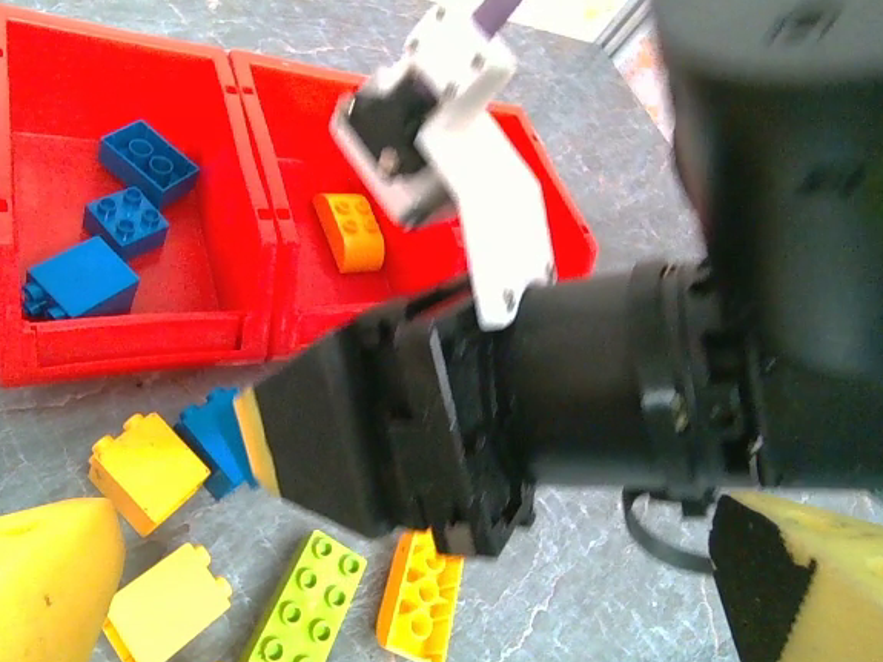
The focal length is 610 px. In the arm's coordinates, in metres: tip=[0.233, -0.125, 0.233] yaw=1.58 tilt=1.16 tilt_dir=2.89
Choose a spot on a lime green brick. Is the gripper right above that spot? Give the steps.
Lime green brick: pixel (297, 632)
Spot straight below the gripper: (164, 656)
Offset right in the picture ~ 0.056 m
Offset up in the picture ~ 0.014 m
Picture right, in the arm's axes = (cos(yaw), sin(yaw)) = (cos(1.58), sin(1.58)) = (-0.009, 1.000)
Picture up, in the arm's axes = (-sin(yaw), cos(yaw)) = (-1.000, -0.009)
Move = offset right * picture right + offset up * picture up = 0.056 * (-0.009, 1.000) + 0.014 * (-1.000, -0.009) = (-0.015, 0.056) m
Target = tip + move = (0.233, -0.125) + (-0.015, 0.056) = (0.218, -0.069) m
Distance to move = sqrt((-0.015)**2 + 0.056**2) = 0.058 m
Lined up (within 0.02 m)? 0.058 >= 0.02, so no
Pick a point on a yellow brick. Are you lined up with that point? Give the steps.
Yellow brick: pixel (146, 470)
Spot straight below the gripper: (164, 656)
Offset right in the picture ~ -0.023 m
Offset up in the picture ~ 0.069 m
Picture right, in the arm's axes = (cos(yaw), sin(yaw)) = (cos(1.58), sin(1.58)) = (-0.009, 1.000)
Picture up, in the arm's axes = (-sin(yaw), cos(yaw)) = (-1.000, -0.009)
Move = offset right * picture right + offset up * picture up = -0.023 * (-0.009, 1.000) + 0.069 * (-1.000, -0.009) = (-0.069, -0.024) m
Target = tip + move = (0.233, -0.125) + (-0.069, -0.024) = (0.164, -0.149) m
Distance to move = sqrt((-0.069)**2 + (-0.024)**2) = 0.073 m
Lined up (within 0.02 m)? 0.073 >= 0.02, so no
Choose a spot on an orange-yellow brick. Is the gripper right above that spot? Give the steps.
Orange-yellow brick: pixel (416, 612)
Spot straight below the gripper: (164, 656)
Offset right in the picture ~ 0.115 m
Offset up in the picture ~ 0.026 m
Picture right, in the arm's axes = (cos(yaw), sin(yaw)) = (cos(1.58), sin(1.58)) = (-0.009, 1.000)
Picture up, in the arm's axes = (-sin(yaw), cos(yaw)) = (-1.000, -0.009)
Move = offset right * picture right + offset up * picture up = 0.115 * (-0.009, 1.000) + 0.026 * (-1.000, -0.009) = (-0.027, 0.115) m
Target = tip + move = (0.233, -0.125) + (-0.027, 0.115) = (0.206, -0.010) m
Distance to move = sqrt((-0.027)**2 + 0.115**2) = 0.118 m
Lined up (within 0.02 m)? 0.118 >= 0.02, so no
